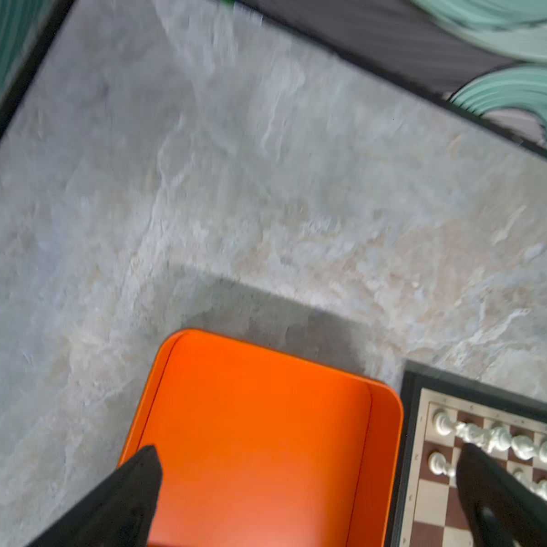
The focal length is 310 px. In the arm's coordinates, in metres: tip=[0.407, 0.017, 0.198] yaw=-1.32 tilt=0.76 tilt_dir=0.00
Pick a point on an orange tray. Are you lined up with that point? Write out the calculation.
Orange tray: at (274, 434)
Going straight down, the gripper lands at: (257, 402)
Error right in the image ~ 0.016 m
Error up in the image ~ -0.024 m
Image right, in the arm's axes = (cos(yaw), sin(yaw)) = (cos(-1.32), sin(-1.32)) = (0.248, -0.969)
Image up, in the arm's axes = (-sin(yaw), cos(yaw)) = (0.969, 0.248)
Move = error right * image right + error up * image up = 0.016 * (0.248, -0.969) + (-0.024) * (0.969, 0.248) = (-0.019, -0.021) m
Goal = tip + move = (0.407, 0.017) + (-0.019, -0.021) = (0.388, -0.004) m
Length of the move = sqrt((-0.019)**2 + (-0.021)**2) = 0.028 m
Lined up (within 0.02 m)? 0.028 >= 0.02, so no
